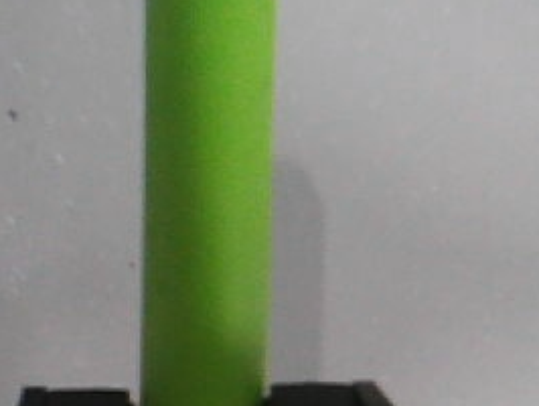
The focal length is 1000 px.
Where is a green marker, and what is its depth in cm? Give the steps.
Pixel: (211, 5)
Endpoints: (142, 323), (266, 324)
Span in the image = sqrt((266 - 142)**2 + (324 - 323)**2) = 124 px
Physical span ~ 1.3 cm
Depth = focal length * physical span / span in the image = 1000 * 1.3 / 124 = 10.5 cm
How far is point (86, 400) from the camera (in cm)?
10.6
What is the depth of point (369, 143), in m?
0.156
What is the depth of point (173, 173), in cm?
10.4
